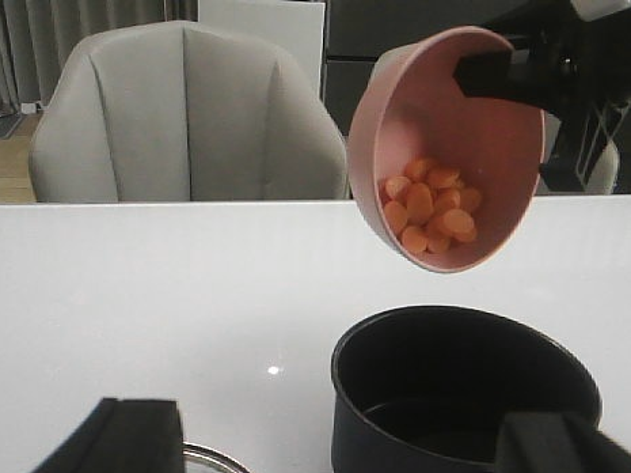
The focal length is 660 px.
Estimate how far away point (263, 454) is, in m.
0.476
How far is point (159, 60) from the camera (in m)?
1.072
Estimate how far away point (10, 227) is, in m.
0.757
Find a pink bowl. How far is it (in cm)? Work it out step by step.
Position in the image: (413, 114)
Endpoints: (399, 51), (493, 251)
Size in the image = sqrt((493 - 399)^2 + (251 - 51)^2) = 221 px
Real size ≈ 12.5 cm
Depth = focal length * real size / size in the image = 660 * 12.5 / 221 = 37.3 cm
